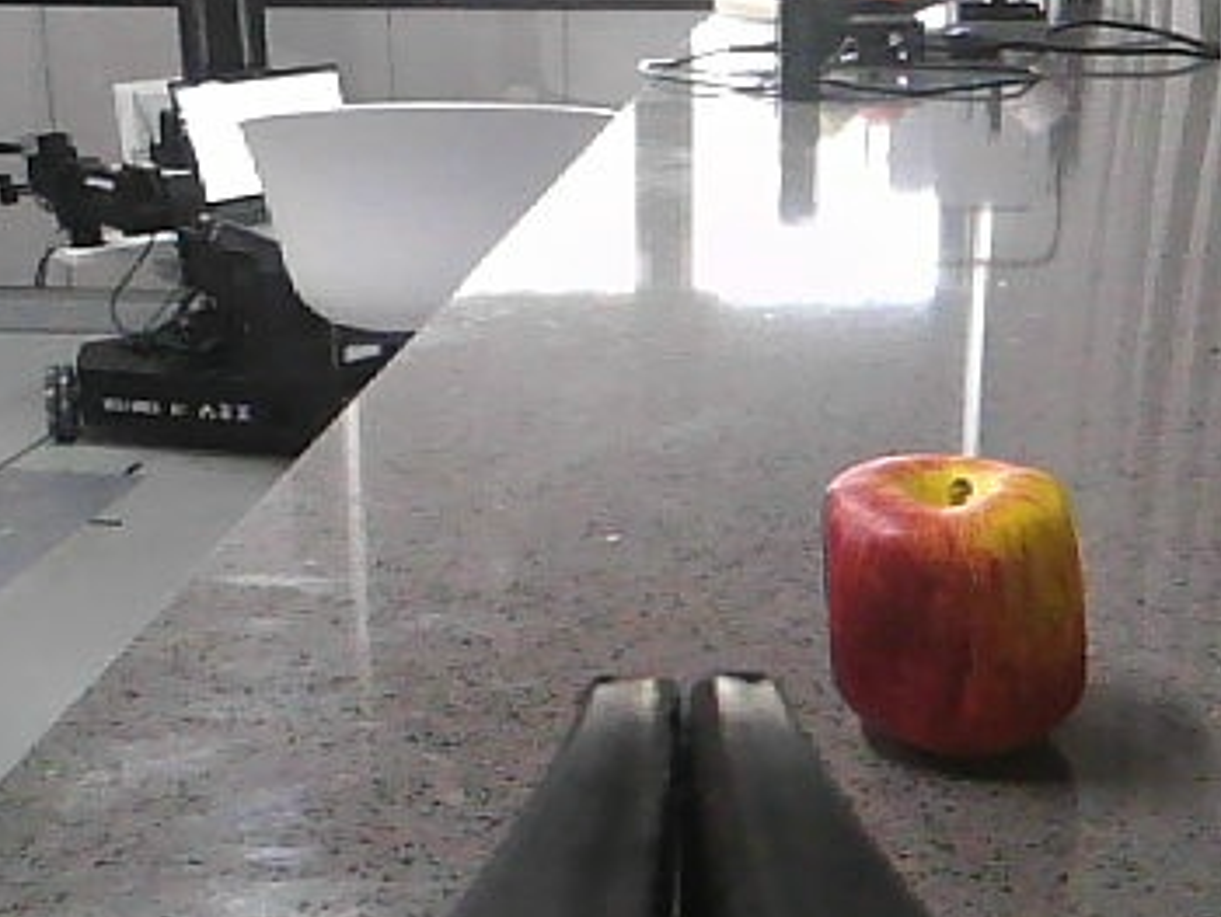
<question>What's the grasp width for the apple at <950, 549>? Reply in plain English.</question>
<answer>Width-wise, the apple at <950, 549> comes in at 59 millimetres.</answer>
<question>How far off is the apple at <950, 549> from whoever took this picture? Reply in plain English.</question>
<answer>The apple at <950, 549> has a depth from the camera of 392 millimetres.</answer>
